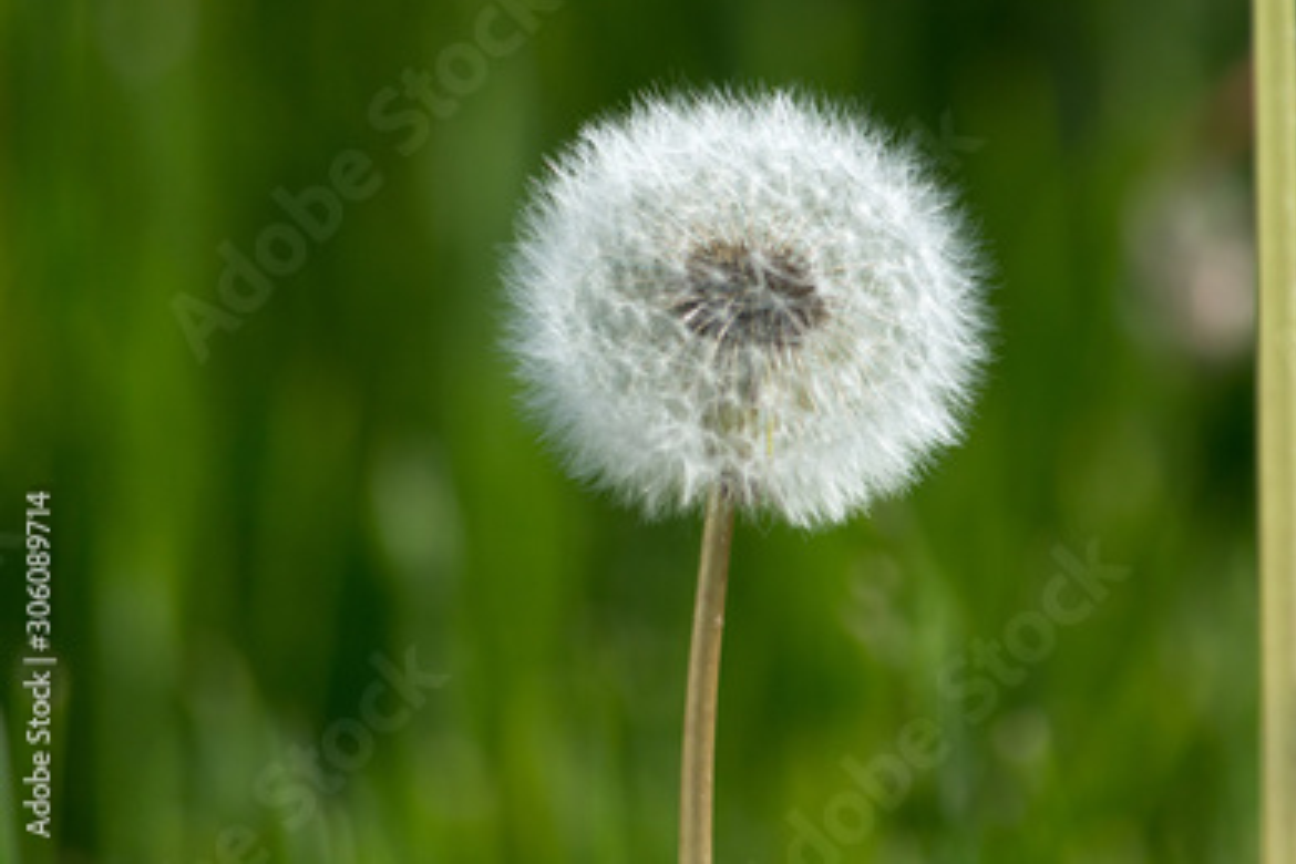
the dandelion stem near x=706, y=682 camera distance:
0.296 metres.
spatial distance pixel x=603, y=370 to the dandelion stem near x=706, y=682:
0.045 metres.
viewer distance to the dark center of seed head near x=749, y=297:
0.330 metres.
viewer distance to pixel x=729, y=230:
0.335 metres.
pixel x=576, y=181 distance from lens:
0.337 metres.
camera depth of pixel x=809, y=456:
0.324 metres.
